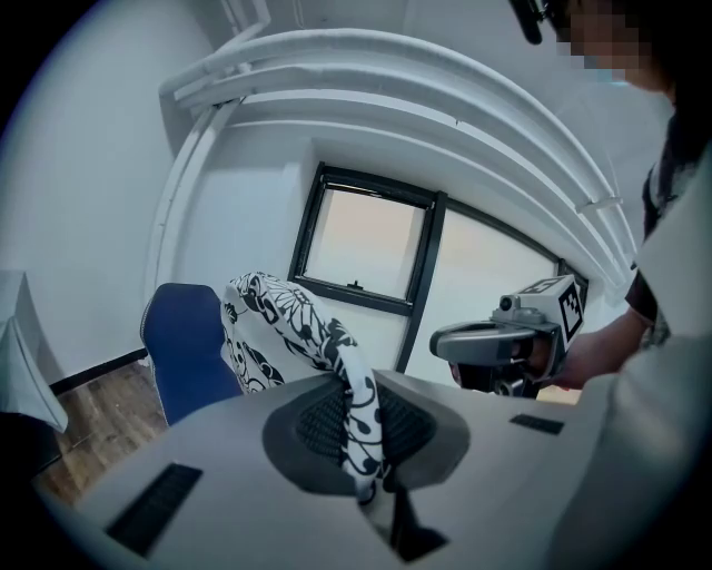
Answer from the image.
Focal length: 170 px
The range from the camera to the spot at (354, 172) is 1043 mm.
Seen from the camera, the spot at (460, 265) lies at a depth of 1109 mm.
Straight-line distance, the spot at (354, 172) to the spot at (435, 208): 619 mm.
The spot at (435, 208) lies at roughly 1039 mm from the camera.
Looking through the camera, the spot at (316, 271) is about 1166 mm away.
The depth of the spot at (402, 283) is 1168 mm.
